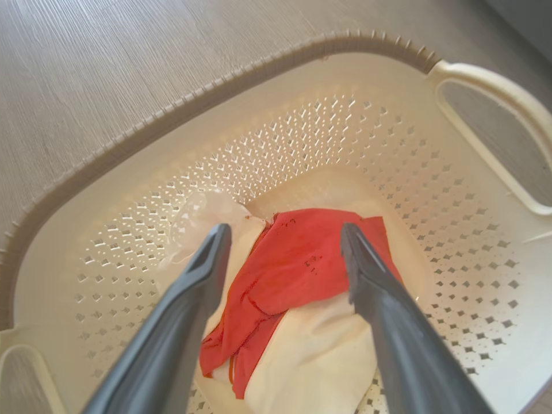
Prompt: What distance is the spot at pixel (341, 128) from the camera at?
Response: 21.9 cm.

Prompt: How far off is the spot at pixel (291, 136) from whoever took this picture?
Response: 21.8 cm.

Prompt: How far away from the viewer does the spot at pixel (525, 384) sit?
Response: 13.4 cm.

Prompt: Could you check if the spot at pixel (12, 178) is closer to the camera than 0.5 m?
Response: Yes.

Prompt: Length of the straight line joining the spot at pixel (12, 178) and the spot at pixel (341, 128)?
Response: 39.6 cm.

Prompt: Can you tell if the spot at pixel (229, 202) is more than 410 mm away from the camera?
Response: No.

